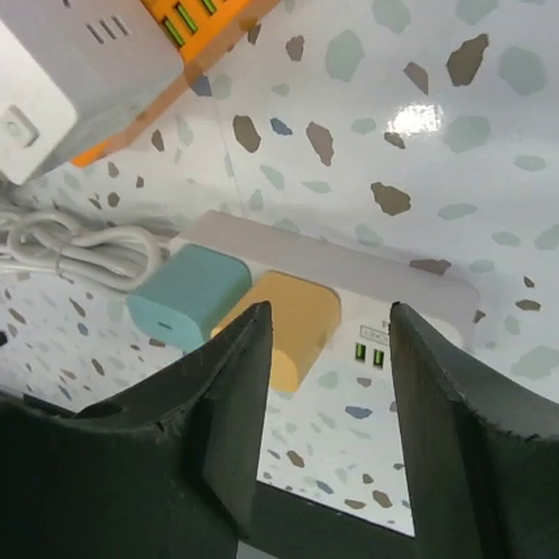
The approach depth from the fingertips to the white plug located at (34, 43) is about 69 millimeters.
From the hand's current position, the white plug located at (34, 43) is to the left.
